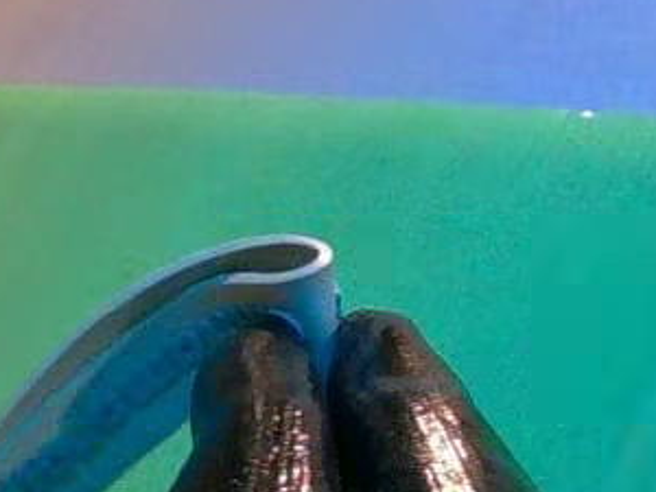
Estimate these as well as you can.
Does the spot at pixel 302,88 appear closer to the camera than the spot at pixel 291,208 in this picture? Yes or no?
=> no
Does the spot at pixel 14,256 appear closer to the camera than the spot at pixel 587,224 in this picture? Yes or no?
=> no
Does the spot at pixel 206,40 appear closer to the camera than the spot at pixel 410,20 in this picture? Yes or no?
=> no
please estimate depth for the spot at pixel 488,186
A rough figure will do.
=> 183 mm
